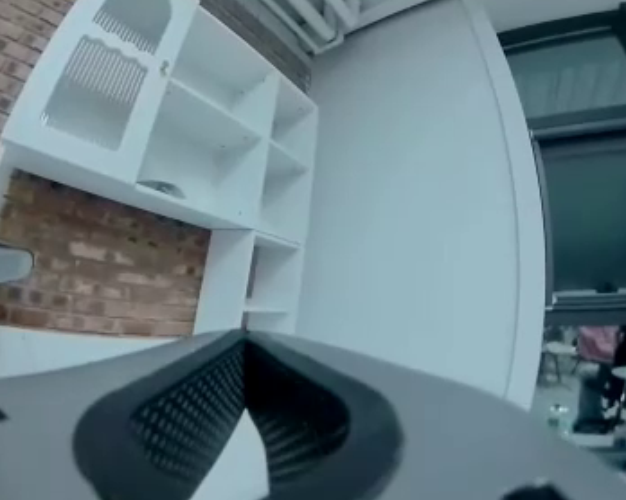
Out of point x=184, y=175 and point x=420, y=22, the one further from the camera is point x=420, y=22.
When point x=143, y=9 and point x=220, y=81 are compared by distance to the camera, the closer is point x=143, y=9.
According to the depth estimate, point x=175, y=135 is eighty centimetres from the camera.
